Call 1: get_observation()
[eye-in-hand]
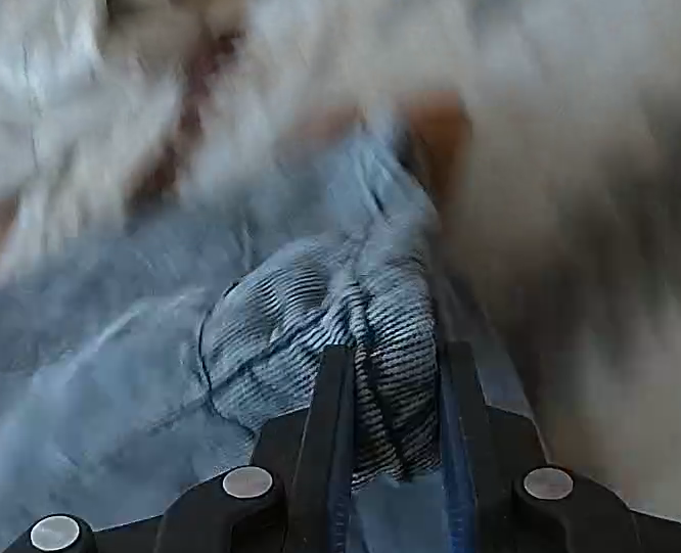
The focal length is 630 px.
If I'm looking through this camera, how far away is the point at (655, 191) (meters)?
Approx. 0.180 m
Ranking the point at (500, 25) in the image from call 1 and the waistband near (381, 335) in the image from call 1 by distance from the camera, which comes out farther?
The point at (500, 25) in the image from call 1
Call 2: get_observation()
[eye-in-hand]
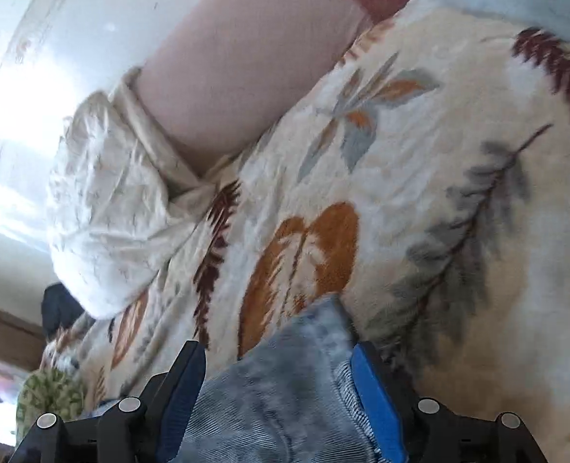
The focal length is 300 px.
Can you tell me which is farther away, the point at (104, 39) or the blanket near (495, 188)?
The point at (104, 39)
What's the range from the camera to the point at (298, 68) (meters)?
Approx. 0.379 m
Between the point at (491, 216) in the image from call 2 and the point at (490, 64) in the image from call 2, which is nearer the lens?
The point at (491, 216) in the image from call 2
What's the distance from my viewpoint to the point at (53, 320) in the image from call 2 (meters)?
Approx. 0.647 m
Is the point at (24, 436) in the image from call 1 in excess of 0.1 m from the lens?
Yes
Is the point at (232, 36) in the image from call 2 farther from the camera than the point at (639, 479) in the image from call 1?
Yes
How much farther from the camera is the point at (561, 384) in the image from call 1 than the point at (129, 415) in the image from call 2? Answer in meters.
0.112 m
